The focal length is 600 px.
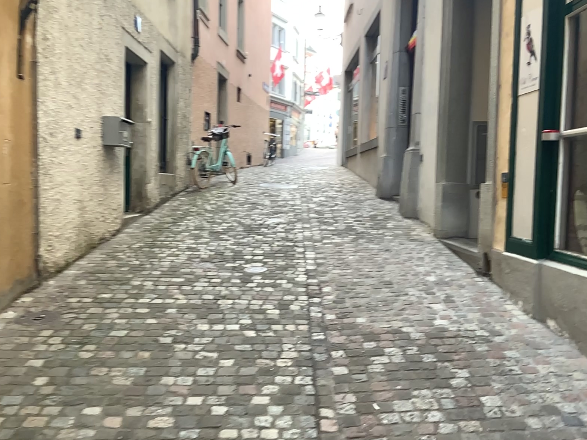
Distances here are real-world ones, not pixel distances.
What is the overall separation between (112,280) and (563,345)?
10.6ft

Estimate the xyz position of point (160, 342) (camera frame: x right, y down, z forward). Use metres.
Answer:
(-0.77, 0.71, 3.50)

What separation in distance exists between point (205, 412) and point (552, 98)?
9.24ft

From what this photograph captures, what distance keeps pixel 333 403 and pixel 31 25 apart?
11.2 feet

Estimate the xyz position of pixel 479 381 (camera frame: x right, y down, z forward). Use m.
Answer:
(0.93, 0.81, 3.00)

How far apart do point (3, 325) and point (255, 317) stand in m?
1.54

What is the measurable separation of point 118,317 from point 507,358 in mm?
2384

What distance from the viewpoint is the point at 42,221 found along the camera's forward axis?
14.9 ft

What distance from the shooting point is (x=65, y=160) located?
493 centimetres

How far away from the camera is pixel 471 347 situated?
3407 millimetres

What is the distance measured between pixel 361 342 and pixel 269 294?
108cm

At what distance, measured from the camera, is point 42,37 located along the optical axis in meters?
4.44

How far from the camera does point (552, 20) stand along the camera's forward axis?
3684mm

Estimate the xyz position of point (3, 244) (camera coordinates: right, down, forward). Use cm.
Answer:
(-187, 16, 390)

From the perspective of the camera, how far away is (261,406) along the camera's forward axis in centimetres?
276

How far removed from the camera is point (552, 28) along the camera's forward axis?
3689 mm

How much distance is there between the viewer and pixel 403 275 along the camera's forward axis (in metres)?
4.88

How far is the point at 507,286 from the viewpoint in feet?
14.0
